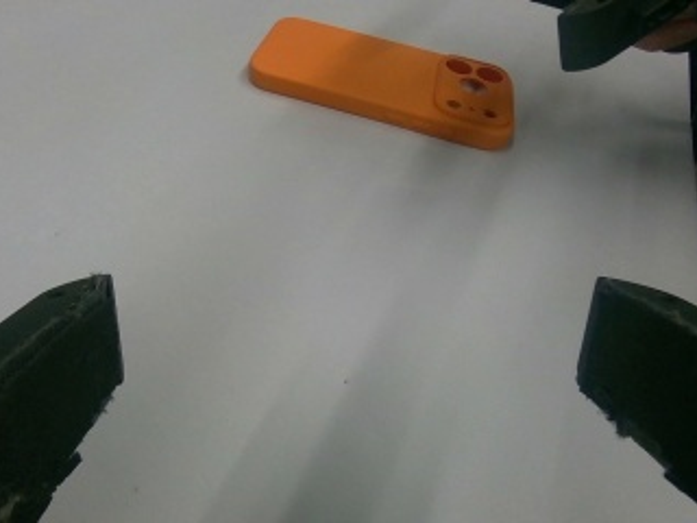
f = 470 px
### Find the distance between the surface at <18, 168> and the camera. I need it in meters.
0.20m.

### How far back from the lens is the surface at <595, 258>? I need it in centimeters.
23cm.

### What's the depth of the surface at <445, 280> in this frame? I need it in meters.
0.21m.

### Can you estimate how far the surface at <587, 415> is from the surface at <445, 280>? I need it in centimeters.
7cm.

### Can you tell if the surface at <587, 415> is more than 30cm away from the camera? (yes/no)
No.

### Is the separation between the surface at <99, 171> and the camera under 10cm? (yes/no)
No.

